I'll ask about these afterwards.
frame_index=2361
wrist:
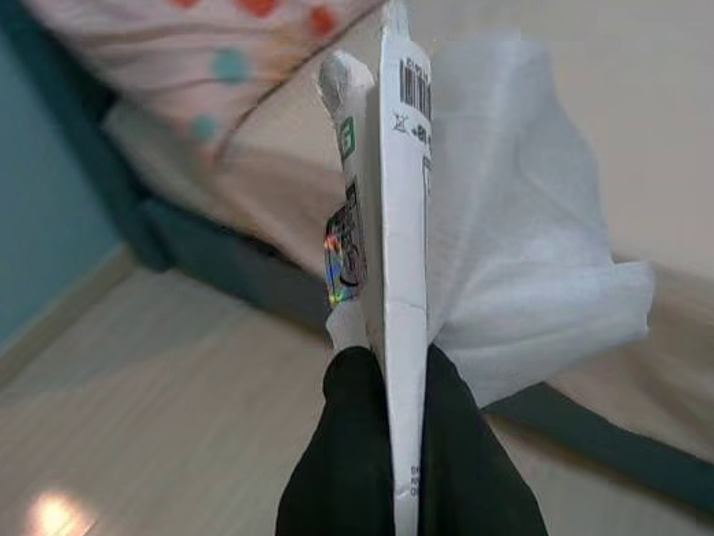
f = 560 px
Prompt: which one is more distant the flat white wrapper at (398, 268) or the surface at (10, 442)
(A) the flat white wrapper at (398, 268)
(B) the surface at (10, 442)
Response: (B) the surface at (10, 442)

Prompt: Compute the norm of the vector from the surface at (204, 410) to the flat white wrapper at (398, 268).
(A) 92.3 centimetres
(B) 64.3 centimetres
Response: (A) 92.3 centimetres

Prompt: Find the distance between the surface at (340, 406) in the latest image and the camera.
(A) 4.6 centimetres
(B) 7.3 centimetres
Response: (B) 7.3 centimetres

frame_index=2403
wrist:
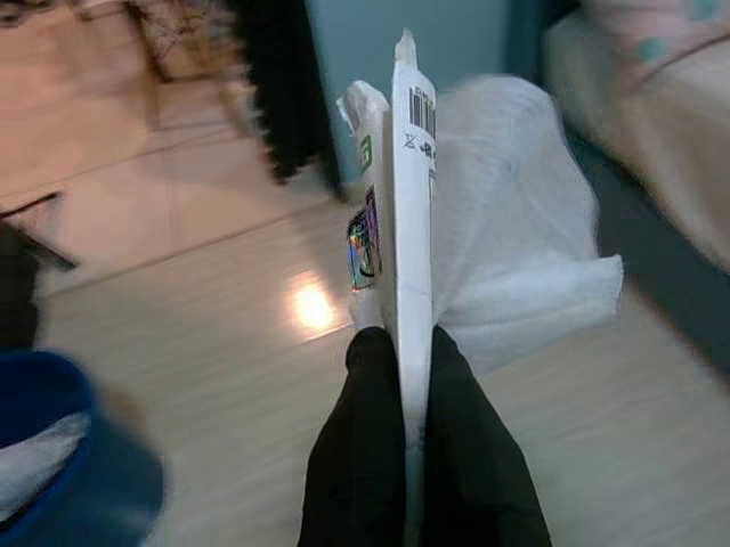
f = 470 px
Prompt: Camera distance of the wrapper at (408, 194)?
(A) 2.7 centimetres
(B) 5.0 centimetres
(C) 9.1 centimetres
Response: (C) 9.1 centimetres

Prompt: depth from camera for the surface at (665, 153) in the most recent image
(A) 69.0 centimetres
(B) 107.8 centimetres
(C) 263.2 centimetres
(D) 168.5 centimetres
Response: (A) 69.0 centimetres

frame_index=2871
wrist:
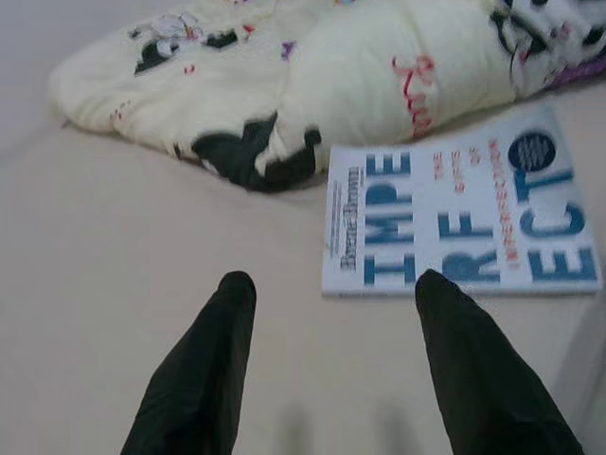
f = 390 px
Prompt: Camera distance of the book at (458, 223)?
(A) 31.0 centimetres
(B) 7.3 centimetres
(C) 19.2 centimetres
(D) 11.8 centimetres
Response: (A) 31.0 centimetres

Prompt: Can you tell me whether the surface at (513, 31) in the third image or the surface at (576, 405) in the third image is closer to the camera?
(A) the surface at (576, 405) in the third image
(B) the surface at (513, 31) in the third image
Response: (A) the surface at (576, 405) in the third image

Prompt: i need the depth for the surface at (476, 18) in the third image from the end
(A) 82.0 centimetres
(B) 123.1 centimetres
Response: (A) 82.0 centimetres

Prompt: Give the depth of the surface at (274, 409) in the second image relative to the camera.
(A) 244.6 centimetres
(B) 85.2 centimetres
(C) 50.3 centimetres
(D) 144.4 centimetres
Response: (B) 85.2 centimetres

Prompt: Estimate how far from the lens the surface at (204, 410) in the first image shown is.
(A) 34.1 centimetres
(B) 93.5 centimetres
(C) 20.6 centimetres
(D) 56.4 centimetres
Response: (B) 93.5 centimetres

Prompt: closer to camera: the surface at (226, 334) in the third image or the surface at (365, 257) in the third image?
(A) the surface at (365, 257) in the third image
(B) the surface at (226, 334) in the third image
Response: (B) the surface at (226, 334) in the third image

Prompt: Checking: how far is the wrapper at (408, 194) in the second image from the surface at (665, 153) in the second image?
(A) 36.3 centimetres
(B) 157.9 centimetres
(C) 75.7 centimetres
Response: (C) 75.7 centimetres

